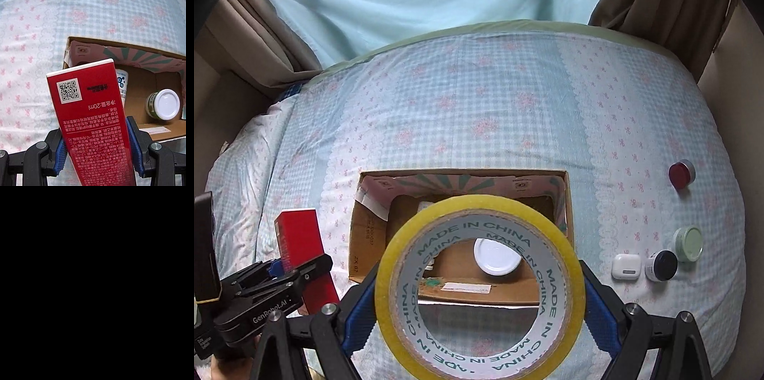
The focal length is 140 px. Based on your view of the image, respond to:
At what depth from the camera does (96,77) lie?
0.079 metres

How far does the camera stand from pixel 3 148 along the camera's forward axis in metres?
0.272

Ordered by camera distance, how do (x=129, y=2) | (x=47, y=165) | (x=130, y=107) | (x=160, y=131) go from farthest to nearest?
(x=129, y=2) > (x=130, y=107) > (x=160, y=131) > (x=47, y=165)

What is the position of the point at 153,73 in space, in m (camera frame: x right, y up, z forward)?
(0.154, 0.050, 0.339)

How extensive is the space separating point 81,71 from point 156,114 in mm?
257

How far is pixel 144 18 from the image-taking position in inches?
14.02

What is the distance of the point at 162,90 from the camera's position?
0.938 ft

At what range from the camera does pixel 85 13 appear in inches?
13.14

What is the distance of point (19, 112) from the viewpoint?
28.8 cm

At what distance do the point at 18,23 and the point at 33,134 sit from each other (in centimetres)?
27.9

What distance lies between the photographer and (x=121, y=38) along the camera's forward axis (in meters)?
0.340

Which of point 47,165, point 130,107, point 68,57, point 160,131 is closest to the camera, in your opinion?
point 47,165

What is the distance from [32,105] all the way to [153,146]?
277mm

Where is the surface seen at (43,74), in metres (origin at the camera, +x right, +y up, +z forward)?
(-0.110, 0.040, 0.305)

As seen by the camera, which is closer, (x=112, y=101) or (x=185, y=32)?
(x=112, y=101)

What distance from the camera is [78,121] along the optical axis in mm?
82

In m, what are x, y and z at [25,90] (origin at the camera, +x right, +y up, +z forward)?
(-0.150, 0.004, 0.295)

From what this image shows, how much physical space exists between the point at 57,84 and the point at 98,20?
31.6 cm

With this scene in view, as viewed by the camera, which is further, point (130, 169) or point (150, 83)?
point (150, 83)

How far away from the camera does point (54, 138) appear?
8.7 centimetres

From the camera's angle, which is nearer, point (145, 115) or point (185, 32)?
point (145, 115)

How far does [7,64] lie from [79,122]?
0.302 m

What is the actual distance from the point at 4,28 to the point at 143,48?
0.346 m
